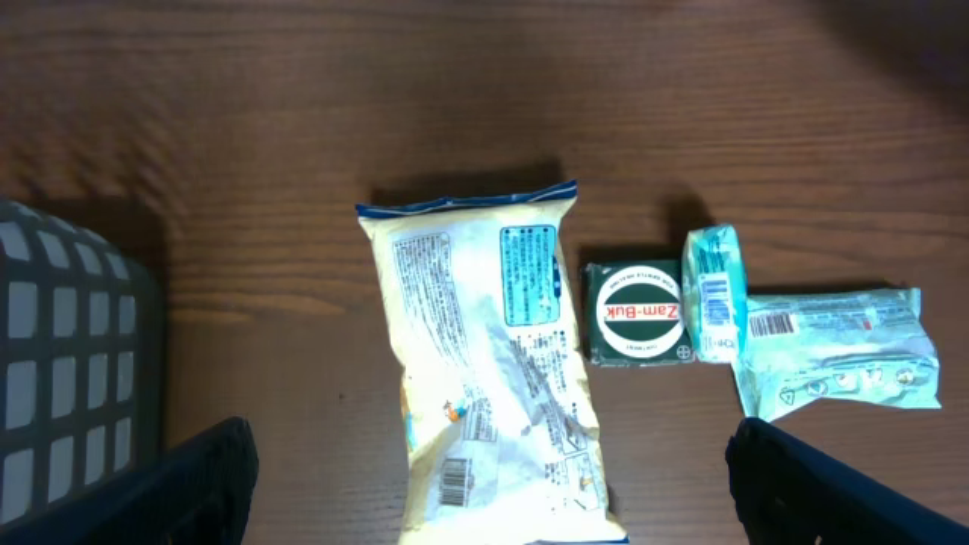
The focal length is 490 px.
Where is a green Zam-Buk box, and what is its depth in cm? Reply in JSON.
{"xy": [638, 332], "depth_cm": 29.6}
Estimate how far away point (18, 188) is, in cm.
33.4
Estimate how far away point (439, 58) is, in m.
0.342
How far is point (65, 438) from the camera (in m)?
0.220
